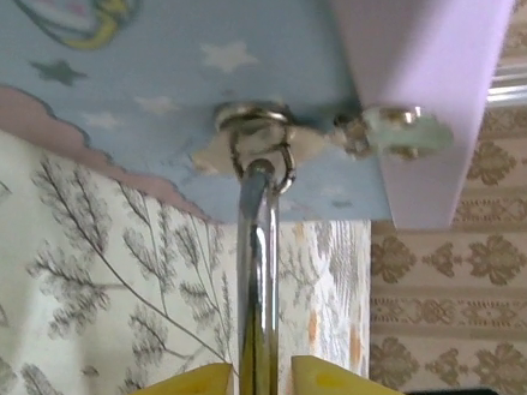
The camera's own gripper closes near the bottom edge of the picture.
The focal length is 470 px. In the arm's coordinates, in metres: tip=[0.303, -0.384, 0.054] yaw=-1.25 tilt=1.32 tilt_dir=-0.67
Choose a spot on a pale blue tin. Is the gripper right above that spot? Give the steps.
Pale blue tin: pixel (163, 55)
Going straight down, the gripper lands at: (109, 372)
Offset right in the picture ≈ -0.047 m (as if seen from straight overhead; perspective puts the point's pixel right of the landing spot)
Offset up in the picture ≈ 0.047 m
Picture right, in the arm's axes = (cos(yaw), sin(yaw)) = (cos(-1.25), sin(-1.25)) = (0.315, -0.949)
Picture up, in the arm's axes = (-sin(yaw), cos(yaw)) = (0.949, 0.315)
Move = offset right * picture right + offset up * picture up = -0.047 * (0.315, -0.949) + 0.047 * (0.949, 0.315) = (0.030, 0.059) m
Target = tip + move = (0.303, -0.384) + (0.030, 0.059) = (0.333, -0.325) m
Length of the move = sqrt(0.030^2 + 0.059^2) = 0.066 m
Lined up (within 0.02 m)? 0.066 >= 0.02, so no
